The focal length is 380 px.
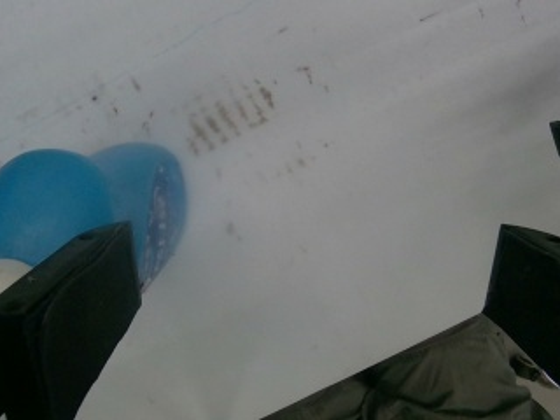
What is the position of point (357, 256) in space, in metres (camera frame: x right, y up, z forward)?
(0.063, -0.037, 0.308)

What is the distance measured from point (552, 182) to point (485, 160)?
0.199 feet

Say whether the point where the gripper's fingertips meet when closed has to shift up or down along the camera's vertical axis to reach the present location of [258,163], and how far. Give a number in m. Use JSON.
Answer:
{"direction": "up", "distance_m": 0.043}

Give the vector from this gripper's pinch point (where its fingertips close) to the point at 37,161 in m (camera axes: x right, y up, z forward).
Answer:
(-0.096, 0.025, 0.023)

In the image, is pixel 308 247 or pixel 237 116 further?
pixel 308 247

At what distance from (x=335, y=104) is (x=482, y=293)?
0.660 feet

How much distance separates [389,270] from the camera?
312 millimetres

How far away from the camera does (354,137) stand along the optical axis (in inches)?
11.39

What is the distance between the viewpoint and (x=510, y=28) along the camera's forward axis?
28.2 cm

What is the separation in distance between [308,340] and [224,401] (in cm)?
9.1

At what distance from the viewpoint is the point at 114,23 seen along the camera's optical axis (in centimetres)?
26.3

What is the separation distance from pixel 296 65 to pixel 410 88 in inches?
3.42

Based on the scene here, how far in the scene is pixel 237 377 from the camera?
321 millimetres

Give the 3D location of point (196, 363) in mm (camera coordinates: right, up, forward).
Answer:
(-70, -128, 316)

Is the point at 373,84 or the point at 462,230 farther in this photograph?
the point at 462,230

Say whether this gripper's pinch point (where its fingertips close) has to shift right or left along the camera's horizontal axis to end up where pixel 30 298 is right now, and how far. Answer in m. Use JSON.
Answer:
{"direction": "left", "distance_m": 0.049}

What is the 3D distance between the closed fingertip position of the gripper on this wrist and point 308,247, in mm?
192

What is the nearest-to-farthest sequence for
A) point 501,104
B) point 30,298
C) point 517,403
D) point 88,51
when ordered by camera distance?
point 30,298
point 88,51
point 501,104
point 517,403

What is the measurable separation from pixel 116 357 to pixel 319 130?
24.7 cm

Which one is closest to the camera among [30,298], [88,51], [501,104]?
[30,298]

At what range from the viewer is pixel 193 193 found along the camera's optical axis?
289mm

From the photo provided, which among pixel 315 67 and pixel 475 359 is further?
pixel 475 359

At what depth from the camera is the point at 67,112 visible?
272 millimetres

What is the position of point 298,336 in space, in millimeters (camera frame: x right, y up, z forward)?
(15, -106, 318)

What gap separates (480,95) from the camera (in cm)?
28.9

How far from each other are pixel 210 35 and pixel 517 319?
25.7 cm

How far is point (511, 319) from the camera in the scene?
0.088 m
